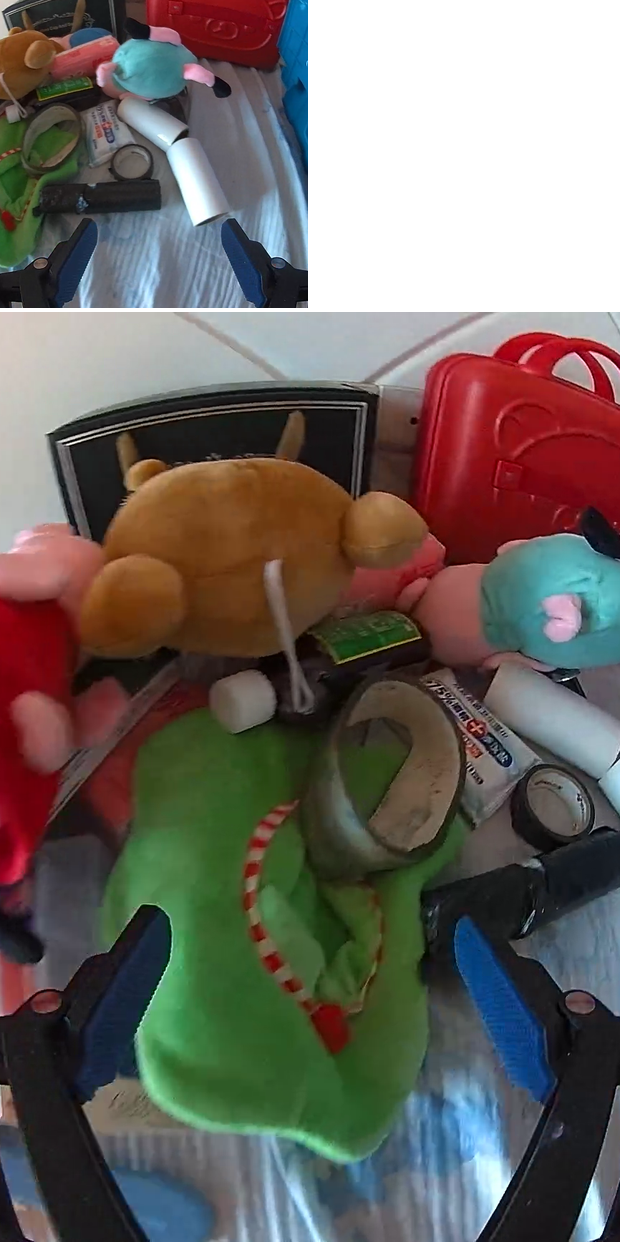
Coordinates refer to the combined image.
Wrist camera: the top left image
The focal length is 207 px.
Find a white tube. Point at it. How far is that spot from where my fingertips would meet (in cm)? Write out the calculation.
Where the fingertips would meet: at (161, 222), depth ≈ 12.9 cm
White tube: at (196, 185), depth ≈ 22.1 cm
Forward = object depth − fingertip depth = 22.1 − 12.9 = 9.2 cm
Right of the fingertips ≈ 3.9 cm
Down from the fingertips ≈ -1.5 cm
Distance = √(forward² + right² + down²) = √(9.2² + 3.9² + (-1.5)²) = 10.1 cm
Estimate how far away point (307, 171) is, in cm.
24.6
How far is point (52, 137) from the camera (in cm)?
26.0
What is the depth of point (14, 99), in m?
0.212
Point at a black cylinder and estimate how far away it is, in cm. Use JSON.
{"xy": [99, 196], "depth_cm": 21.4}
